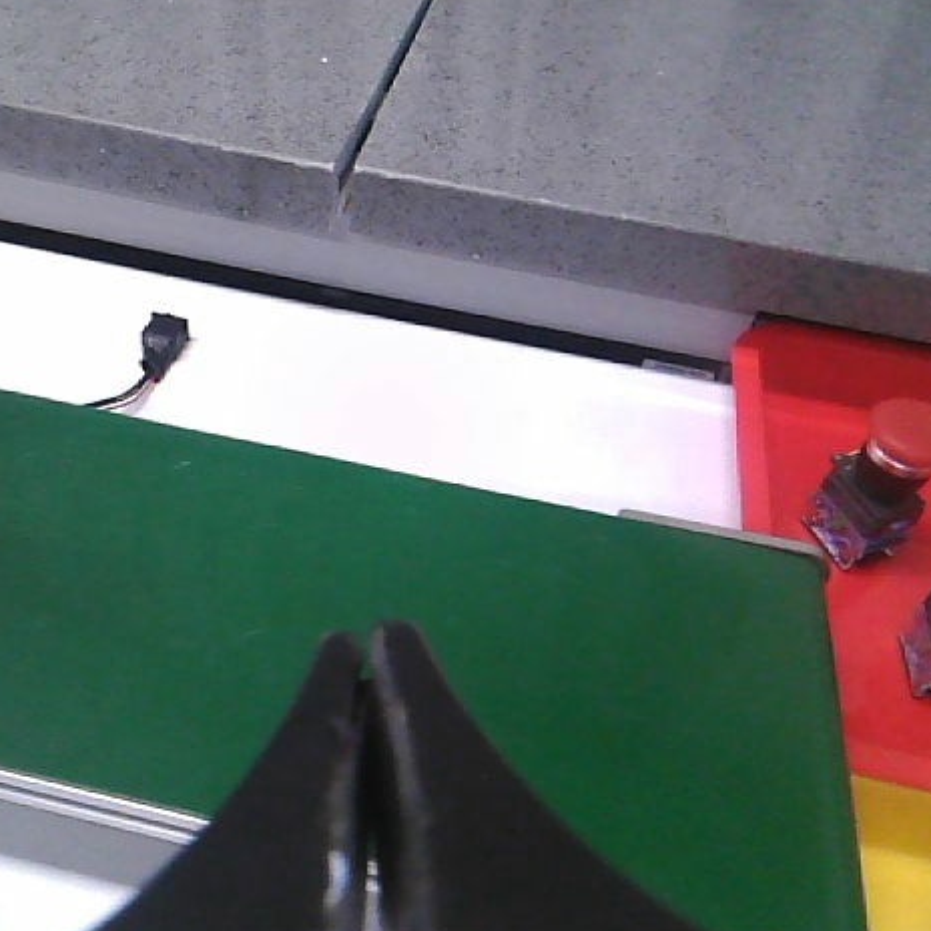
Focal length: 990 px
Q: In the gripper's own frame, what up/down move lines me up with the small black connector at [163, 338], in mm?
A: Move 62 millimetres down.
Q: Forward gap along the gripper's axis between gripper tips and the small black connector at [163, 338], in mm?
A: Looks like 402 millimetres.
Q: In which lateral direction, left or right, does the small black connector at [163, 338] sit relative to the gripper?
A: It's left for the small black connector at [163, 338].
